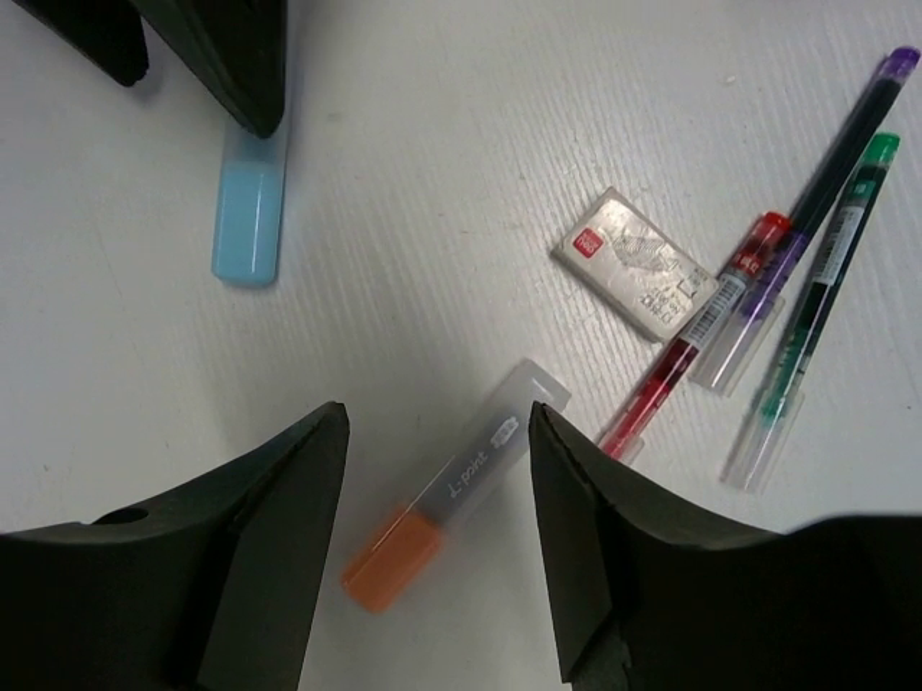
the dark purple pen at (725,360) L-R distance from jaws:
right by 11 cm
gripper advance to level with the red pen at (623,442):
3 cm
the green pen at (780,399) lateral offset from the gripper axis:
right by 13 cm
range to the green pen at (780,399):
21 cm
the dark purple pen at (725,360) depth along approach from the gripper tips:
5 cm
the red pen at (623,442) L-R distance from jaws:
right by 7 cm
